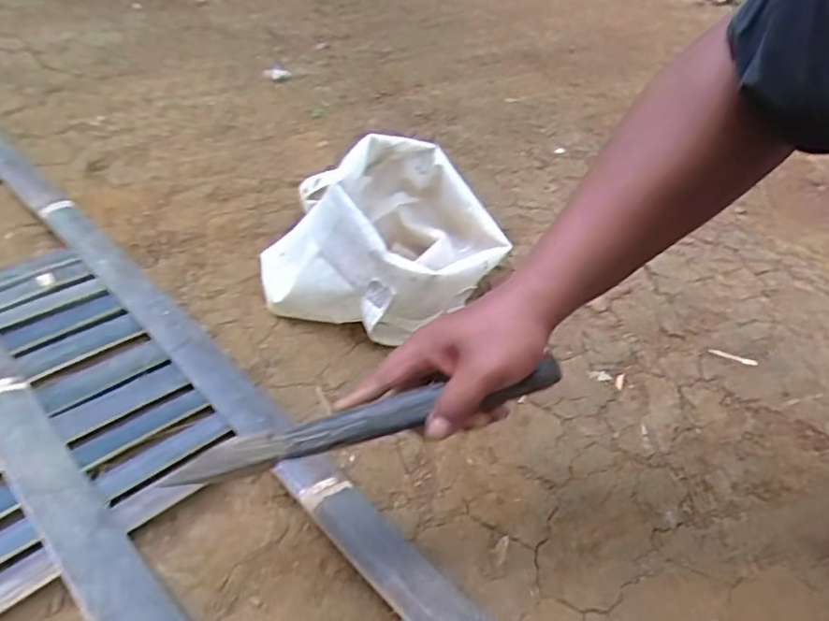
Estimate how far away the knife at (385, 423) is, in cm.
41.9
